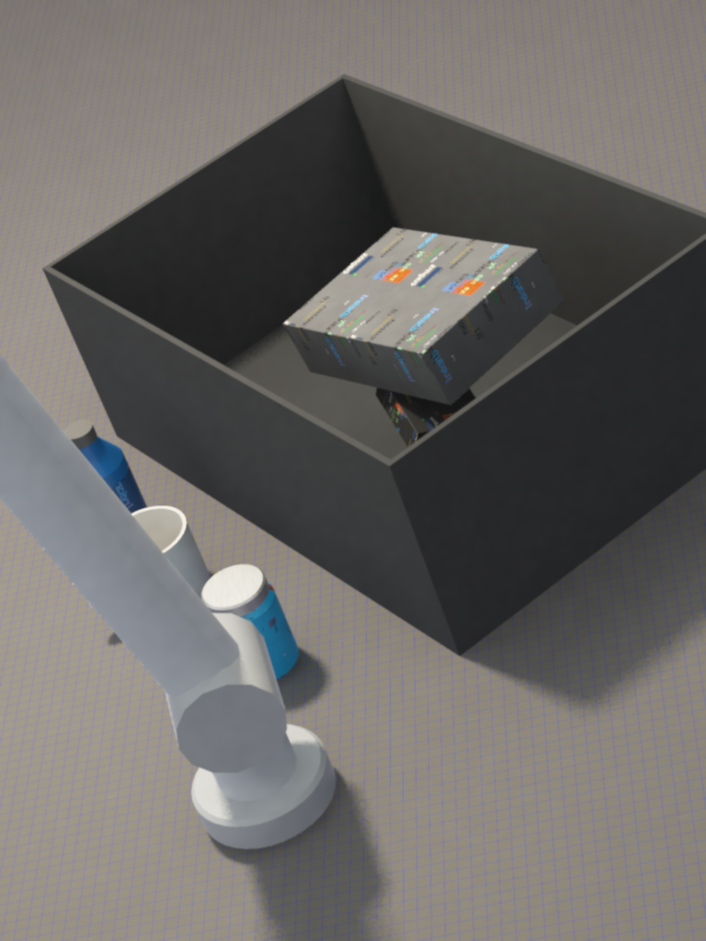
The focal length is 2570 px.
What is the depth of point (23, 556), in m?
2.603
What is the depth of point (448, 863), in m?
2.081
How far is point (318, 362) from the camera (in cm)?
244.3
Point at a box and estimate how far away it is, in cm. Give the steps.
Location: (424, 313)
Edge pixels: (348, 380), (504, 244)
Size in pixels = √((504 - 348)² + (380 - 244)²) = 207 px
Real size ≈ 19.6 cm
Depth = focal length × real size / size in pixels = 2570 × 19.6 / 207 = 243.3 cm
